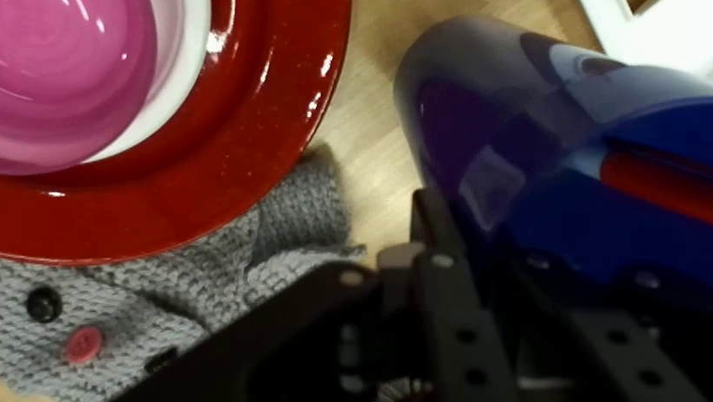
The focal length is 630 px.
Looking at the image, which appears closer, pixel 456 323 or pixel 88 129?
pixel 456 323

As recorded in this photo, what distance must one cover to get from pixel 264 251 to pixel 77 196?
95 millimetres

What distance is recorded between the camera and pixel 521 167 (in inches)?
5.71

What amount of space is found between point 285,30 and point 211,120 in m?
0.058

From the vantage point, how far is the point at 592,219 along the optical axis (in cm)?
20.9

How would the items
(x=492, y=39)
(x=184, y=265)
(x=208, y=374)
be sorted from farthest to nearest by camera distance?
(x=184, y=265) → (x=492, y=39) → (x=208, y=374)

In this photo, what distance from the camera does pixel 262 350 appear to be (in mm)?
100

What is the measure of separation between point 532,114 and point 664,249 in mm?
79

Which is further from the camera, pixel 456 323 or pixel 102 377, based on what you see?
pixel 102 377

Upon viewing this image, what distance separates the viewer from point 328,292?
0.115 m

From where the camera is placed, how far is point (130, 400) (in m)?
0.089

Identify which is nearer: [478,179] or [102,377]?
[478,179]

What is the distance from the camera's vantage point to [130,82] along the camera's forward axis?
28.2 centimetres

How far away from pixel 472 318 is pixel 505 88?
0.093m

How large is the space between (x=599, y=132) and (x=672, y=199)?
58mm

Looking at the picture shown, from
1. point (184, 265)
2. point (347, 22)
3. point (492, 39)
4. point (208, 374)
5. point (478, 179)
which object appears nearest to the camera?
point (208, 374)

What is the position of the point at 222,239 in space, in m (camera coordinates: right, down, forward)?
(-0.066, 0.019, 0.315)

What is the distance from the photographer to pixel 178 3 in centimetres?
27.2

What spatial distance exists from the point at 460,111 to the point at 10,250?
23.5 centimetres

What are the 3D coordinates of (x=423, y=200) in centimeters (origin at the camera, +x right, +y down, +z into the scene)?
(1.7, 0.0, 16.2)

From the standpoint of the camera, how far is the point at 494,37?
22.9 cm

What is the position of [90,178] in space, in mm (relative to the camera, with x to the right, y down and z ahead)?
(-130, -11, 308)

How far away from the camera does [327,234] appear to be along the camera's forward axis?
1.031 feet
